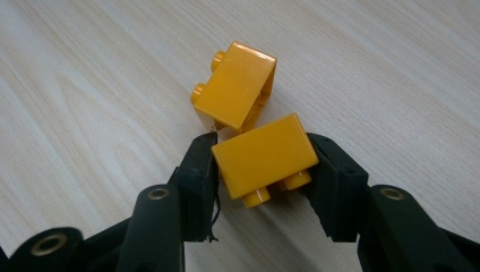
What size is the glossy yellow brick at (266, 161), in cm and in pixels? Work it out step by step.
Physical span ≈ 2.9 cm
Edges: (224, 179), (310, 144)
Span in the image = √((310 - 224)² + (179 - 144)²) = 93 px
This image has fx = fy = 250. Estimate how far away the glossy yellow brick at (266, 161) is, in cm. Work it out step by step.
Depth = focal length · physical span / span in the image = 250 · 2.9 / 93 = 7.8 cm
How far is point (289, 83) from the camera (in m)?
0.125
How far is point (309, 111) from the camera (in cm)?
12.0
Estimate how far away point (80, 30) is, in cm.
13.9
